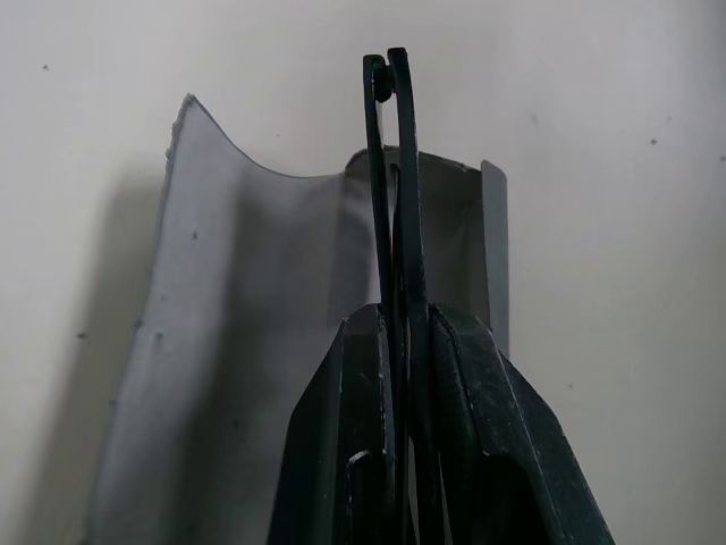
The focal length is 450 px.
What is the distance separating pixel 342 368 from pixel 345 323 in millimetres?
14

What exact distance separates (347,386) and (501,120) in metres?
0.133

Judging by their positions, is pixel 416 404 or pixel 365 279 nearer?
pixel 416 404

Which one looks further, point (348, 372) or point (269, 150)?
point (269, 150)

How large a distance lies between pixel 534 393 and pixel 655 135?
17.1 cm

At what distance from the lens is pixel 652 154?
181 mm

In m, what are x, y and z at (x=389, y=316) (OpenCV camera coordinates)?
(0.005, 0.008, 0.088)

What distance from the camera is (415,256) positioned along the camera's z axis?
0.287 ft

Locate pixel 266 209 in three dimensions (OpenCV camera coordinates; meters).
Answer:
(-0.029, -0.019, 0.131)

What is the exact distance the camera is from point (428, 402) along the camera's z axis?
2.87 inches

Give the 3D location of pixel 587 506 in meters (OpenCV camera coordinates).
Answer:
(0.028, 0.029, 0.055)

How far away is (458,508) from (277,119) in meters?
0.117

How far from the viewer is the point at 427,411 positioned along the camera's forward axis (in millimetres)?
72

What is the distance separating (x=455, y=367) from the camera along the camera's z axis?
0.069 meters

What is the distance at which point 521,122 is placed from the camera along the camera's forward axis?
167 millimetres

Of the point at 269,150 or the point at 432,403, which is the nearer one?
the point at 432,403

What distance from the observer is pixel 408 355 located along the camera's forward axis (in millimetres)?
79

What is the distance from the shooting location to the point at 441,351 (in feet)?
0.247

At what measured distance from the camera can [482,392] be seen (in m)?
0.065

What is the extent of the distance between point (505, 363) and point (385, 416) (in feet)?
0.074

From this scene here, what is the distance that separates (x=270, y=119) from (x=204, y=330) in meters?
0.068
